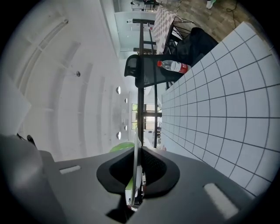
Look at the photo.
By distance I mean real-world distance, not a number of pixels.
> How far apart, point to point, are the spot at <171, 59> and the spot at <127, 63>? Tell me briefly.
That's roughly 50.4cm.
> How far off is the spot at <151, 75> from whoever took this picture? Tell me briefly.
I'd estimate 64.4cm.
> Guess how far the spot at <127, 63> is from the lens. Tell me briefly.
The depth is 66.8cm.
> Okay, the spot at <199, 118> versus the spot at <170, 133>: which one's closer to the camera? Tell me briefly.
The nearer one is the spot at <199, 118>.
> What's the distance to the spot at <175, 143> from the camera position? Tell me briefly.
Roughly 42.2cm.
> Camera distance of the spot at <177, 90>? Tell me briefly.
Estimated at 41.4cm.
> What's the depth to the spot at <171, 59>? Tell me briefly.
Its depth is about 55.7cm.
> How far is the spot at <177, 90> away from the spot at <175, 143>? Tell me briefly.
approx 37.5cm
